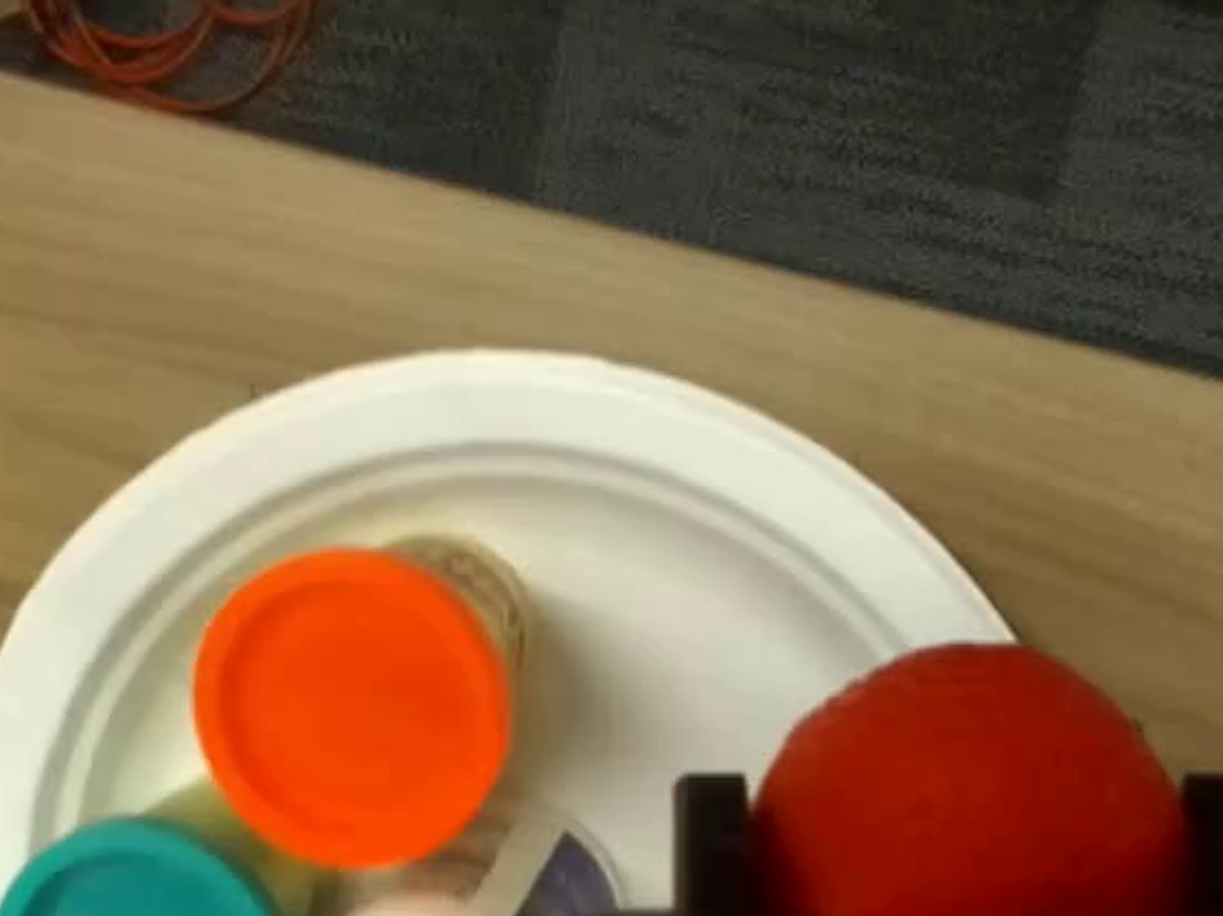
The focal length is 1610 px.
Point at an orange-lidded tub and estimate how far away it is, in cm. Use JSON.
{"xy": [353, 708], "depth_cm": 25.2}
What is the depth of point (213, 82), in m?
1.364
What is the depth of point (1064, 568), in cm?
29.1
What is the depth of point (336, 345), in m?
0.297
